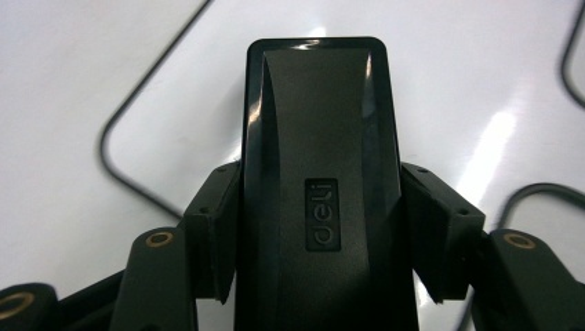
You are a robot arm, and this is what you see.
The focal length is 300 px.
Comparing how far the spot at (558, 215) and the spot at (540, 25) are from the camera, the nearer is the spot at (558, 215).
The distance from the camera to the spot at (225, 113) comes out to 132 mm.
Depth comparison of the spot at (555, 68) and the spot at (278, 109): the farther is the spot at (555, 68).
Of the spot at (175, 66) and the spot at (255, 108), the one farther from the camera is the spot at (175, 66).
